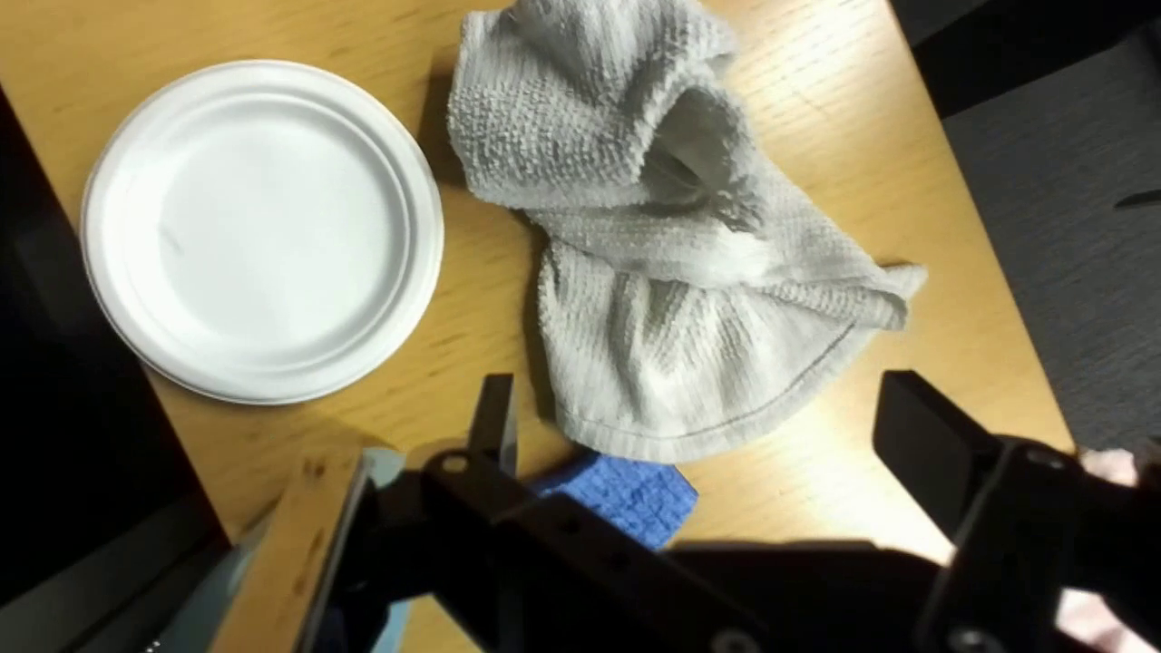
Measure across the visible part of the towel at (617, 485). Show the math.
Actual span ≈ 7.1 cm
Opposite edges: (574, 464), (684, 519)
Apparent span = √((684 − 574)² + (519 − 464)²) = 123 px
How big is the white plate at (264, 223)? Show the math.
Actual span ≈ 17.0 cm
Opposite edges: (138, 108), (387, 356)
Apparent span = √((387 − 138)² + (356 − 108)²) = 351 px
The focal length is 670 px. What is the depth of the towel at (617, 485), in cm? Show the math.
Depth = focal length × actual span / apparent span = 670 × 7.1 / 123 = 38.7 cm
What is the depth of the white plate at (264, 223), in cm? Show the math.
Depth = focal length × actual span / apparent span = 670 × 17.0 / 351 = 32.5 cm
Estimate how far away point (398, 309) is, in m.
0.348
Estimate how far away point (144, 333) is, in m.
0.335
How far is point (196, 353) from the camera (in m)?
0.339
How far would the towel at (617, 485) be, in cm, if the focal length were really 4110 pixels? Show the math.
Depth = focal length × actual span / apparent span = 4110 × 7.1 / 123 = 237.2 cm
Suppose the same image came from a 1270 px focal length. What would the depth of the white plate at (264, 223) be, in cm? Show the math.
Depth = focal length × actual span / apparent span = 1270 × 17.0 / 351 = 61.5 cm
